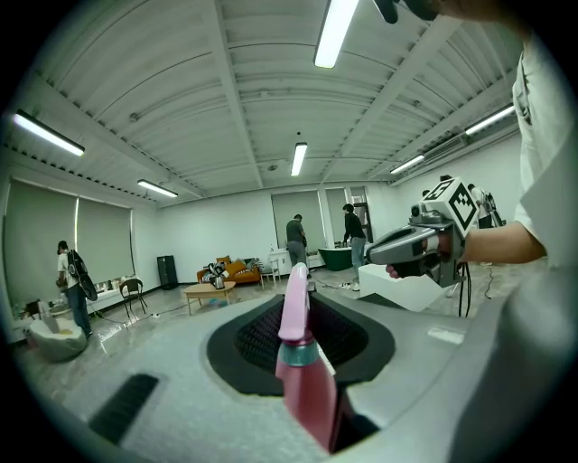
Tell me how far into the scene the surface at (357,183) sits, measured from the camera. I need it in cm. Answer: 453.3 centimetres.
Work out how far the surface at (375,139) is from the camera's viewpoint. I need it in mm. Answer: 2335 millimetres.
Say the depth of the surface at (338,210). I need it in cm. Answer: 448.0 centimetres.
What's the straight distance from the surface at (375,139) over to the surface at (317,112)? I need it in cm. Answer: 157.5 centimetres.
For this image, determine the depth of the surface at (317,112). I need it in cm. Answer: 163.5 centimetres.
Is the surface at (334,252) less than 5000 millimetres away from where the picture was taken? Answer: Yes.
